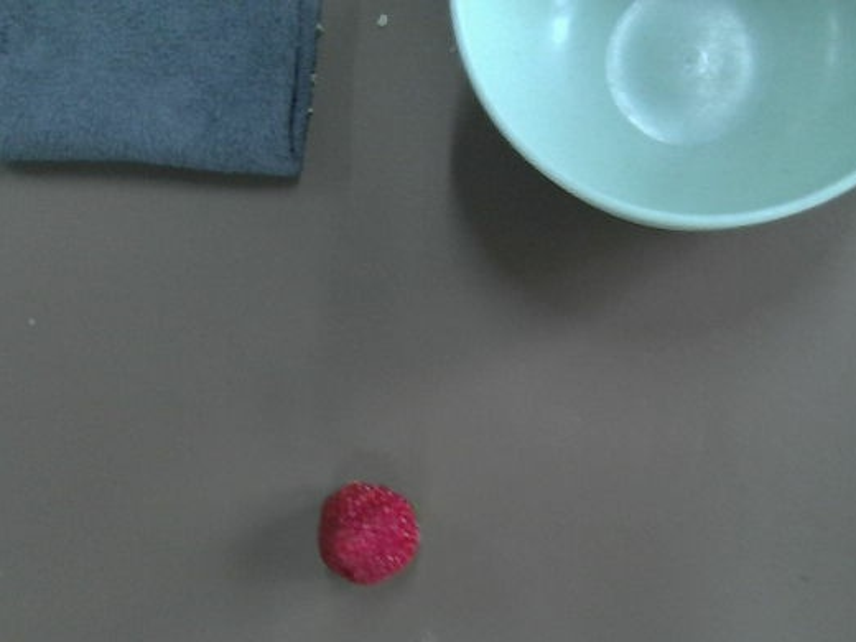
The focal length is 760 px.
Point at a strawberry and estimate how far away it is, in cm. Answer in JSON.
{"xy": [369, 534], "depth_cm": 23.0}
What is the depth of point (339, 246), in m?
0.264
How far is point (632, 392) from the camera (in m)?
0.251
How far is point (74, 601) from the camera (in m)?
0.271
